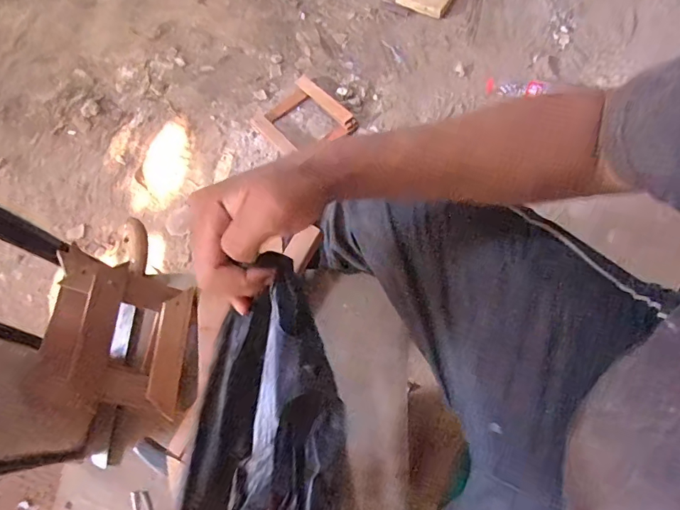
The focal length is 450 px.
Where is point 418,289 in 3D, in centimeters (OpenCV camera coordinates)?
(8.2, 3.6, 47.1)

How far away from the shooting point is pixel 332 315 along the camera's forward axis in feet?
1.96

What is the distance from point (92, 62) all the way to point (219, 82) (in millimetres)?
424

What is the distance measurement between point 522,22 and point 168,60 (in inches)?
42.73

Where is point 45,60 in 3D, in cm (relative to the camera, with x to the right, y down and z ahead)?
(-89.1, -58.9, 135.7)

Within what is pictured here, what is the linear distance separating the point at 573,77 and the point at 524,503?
1.21 m

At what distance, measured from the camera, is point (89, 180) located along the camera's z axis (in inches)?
47.61

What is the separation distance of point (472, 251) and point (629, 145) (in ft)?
0.53

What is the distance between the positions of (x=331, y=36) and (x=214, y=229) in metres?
1.30

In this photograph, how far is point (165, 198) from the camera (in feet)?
3.85

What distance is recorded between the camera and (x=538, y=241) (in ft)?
1.44

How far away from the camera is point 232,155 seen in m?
1.24

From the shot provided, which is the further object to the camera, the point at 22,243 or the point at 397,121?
the point at 397,121

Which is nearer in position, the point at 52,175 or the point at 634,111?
the point at 634,111

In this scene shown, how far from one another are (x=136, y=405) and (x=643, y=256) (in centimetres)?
91.9

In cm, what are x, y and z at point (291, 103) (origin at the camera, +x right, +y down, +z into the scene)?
(-13.8, -43.5, 128.5)

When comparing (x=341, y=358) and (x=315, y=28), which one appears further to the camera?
(x=315, y=28)

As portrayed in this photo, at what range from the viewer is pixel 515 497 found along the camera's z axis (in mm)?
403

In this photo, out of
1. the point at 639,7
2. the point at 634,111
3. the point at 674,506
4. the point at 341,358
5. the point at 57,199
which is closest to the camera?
the point at 674,506

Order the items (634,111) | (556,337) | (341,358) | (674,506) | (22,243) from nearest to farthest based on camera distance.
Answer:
(674,506) < (634,111) < (556,337) < (22,243) < (341,358)

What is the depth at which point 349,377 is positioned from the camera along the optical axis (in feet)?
1.85

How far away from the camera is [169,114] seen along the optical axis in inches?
50.89

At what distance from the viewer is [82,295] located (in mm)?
511
